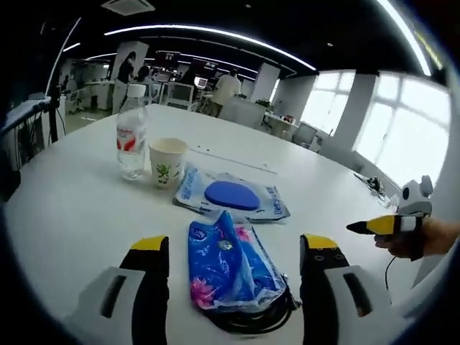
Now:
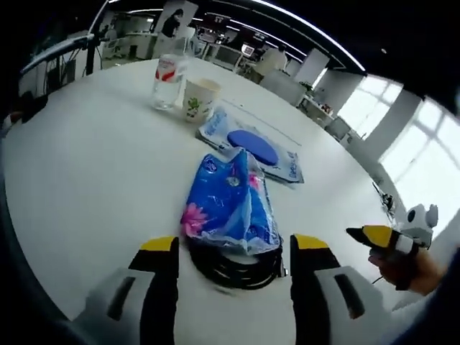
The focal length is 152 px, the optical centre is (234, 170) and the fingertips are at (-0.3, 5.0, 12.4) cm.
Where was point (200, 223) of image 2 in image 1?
[209, 294]
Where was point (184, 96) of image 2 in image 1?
[151, 162]
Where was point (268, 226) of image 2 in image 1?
[270, 273]
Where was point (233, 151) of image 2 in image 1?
[216, 213]
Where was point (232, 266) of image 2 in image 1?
[247, 316]
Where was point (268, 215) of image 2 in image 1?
[266, 263]
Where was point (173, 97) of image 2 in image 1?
[140, 165]
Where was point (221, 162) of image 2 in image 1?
[207, 226]
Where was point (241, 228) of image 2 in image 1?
[247, 290]
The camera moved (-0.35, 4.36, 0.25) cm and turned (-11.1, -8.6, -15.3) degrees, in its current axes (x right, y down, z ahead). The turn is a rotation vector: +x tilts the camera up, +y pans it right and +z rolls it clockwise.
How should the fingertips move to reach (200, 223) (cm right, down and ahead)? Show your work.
Match in image 1: (209, 294)
Lens distortion: too large to triangulate
Estimated depth ≈ 14.0 cm
Right of the camera ≈ -3.3 cm
Down from the camera ≈ 5.2 cm
From the fingertips = (right, down, depth) - fingertips = (-3.3, 5.2, 14.0) - (-0.3, 5.0, 12.4) = (-3.0, 0.2, 1.6) cm
Is that point where the fingertips would close? no
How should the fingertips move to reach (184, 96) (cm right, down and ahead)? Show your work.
Match in image 1: (151, 162)
Lens distortion: too large to triangulate
Estimated depth ≈ 24.5 cm
Right of the camera ≈ -9.3 cm
Down from the camera ≈ -13.7 cm
From the fingertips = (right, down, depth) - fingertips = (-9.3, -13.7, 24.5) - (-0.3, 5.0, 12.4) = (-9.0, -18.7, 12.1) cm
Is that point where the fingertips would close? no
